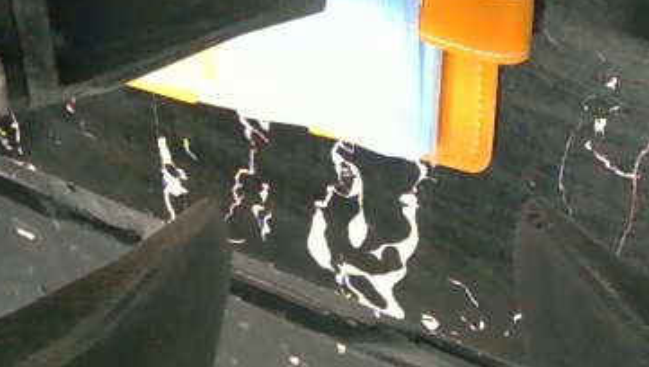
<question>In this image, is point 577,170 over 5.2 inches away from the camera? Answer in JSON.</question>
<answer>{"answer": true}</answer>
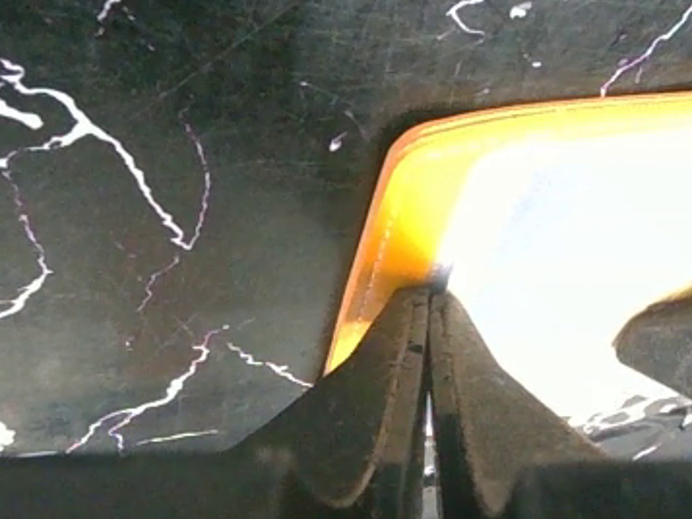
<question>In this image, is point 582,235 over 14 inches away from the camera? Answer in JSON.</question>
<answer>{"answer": false}</answer>
